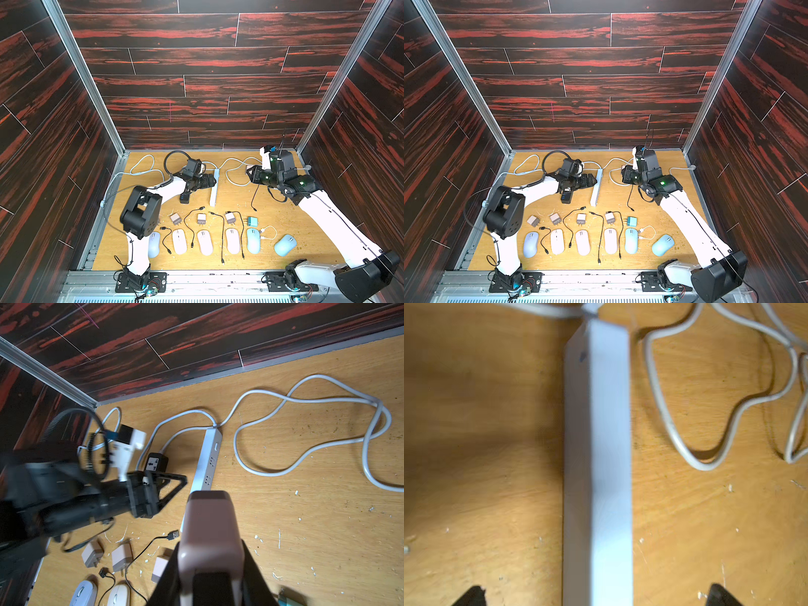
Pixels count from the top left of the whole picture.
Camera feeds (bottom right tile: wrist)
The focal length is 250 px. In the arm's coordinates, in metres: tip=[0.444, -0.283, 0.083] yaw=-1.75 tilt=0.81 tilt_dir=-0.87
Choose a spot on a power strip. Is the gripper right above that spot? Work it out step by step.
Power strip: at (597, 461)
Going straight down, the gripper lands at: (527, 554)
Gap right in the picture ≈ 0.021 m
Gap up in the picture ≈ 0.052 m
Picture right, in the arm's axes = (cos(yaw), sin(yaw)) = (cos(-1.75), sin(-1.75)) = (-0.178, -0.984)
Picture up, in the arm's axes = (-sin(yaw), cos(yaw)) = (0.984, -0.178)
Move = gap right * picture right + gap up * picture up = 0.021 * (-0.178, -0.984) + 0.052 * (0.984, -0.178) = (0.047, -0.030) m
Goal = tip + move = (0.444, -0.283) + (0.047, -0.030) = (0.491, -0.313) m
Length of the move = sqrt(0.047^2 + (-0.030)^2) = 0.056 m
Lined up (within 0.02 m)? 0.056 >= 0.02, so no
